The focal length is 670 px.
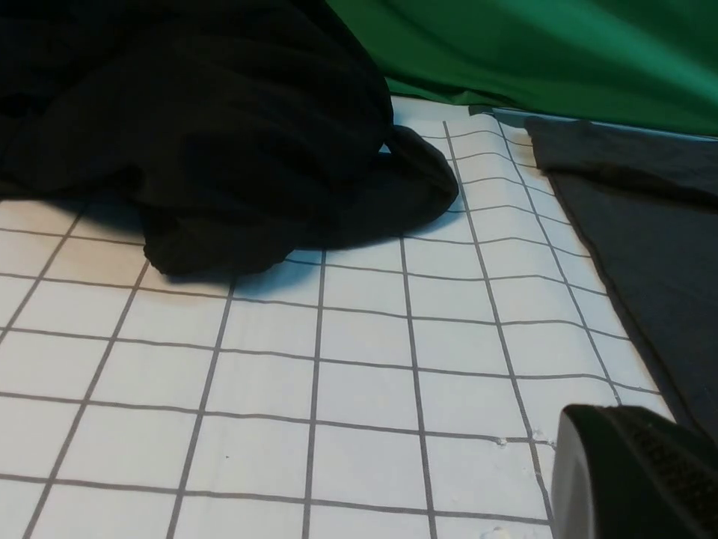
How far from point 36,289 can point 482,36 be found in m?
0.420

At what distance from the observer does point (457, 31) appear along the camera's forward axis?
58.5 cm

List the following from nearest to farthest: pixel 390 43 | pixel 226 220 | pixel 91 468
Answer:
pixel 91 468 < pixel 226 220 < pixel 390 43

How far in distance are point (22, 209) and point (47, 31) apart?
107mm

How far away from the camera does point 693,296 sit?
1.335 ft

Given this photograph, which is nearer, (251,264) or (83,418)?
(83,418)

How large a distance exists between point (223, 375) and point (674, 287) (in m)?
0.277

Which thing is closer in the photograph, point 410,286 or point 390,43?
point 410,286

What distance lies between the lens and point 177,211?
0.339m

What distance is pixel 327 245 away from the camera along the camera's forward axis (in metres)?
0.401

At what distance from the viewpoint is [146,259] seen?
372 millimetres

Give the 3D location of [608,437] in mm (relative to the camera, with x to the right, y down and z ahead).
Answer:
(37, 25, 101)

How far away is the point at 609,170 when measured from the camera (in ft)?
1.662

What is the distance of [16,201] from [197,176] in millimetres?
144

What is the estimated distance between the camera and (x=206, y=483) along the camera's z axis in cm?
26.0

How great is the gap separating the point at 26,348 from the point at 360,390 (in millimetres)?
153

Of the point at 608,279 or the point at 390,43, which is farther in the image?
the point at 390,43

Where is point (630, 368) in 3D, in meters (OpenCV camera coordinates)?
(0.140, 0.051, 0.350)

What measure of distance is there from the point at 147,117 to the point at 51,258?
92 mm

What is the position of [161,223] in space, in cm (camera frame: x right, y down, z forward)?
(-10.5, -2.4, 35.7)

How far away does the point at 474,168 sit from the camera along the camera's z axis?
20.04 inches

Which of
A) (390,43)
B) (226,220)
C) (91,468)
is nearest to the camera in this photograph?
(91,468)

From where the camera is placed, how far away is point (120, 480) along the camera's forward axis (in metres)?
0.256
